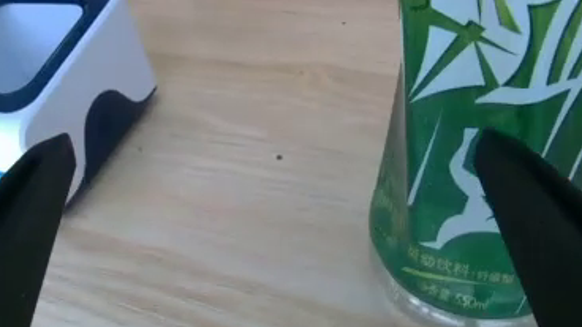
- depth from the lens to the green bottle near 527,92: 0.118 metres
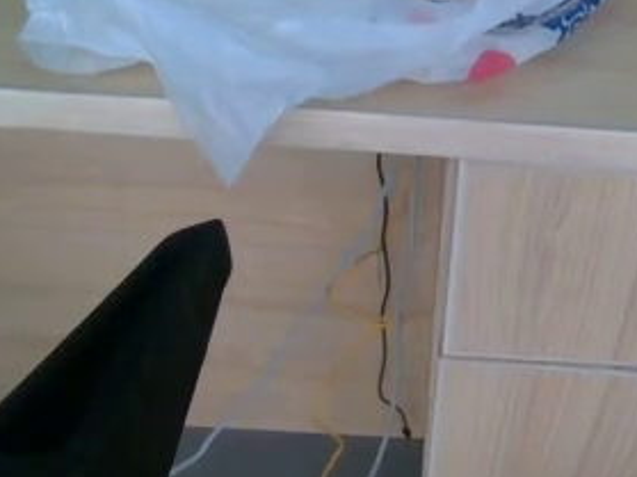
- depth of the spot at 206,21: 0.285 metres
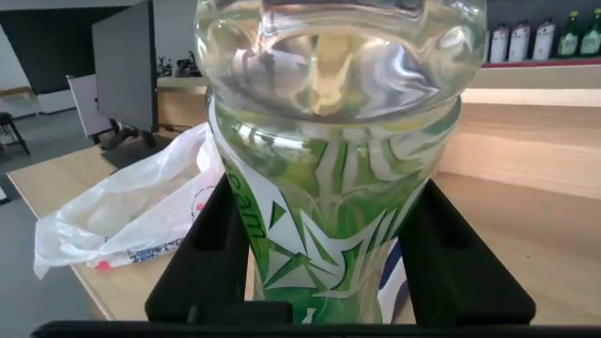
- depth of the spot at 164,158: 0.613 metres
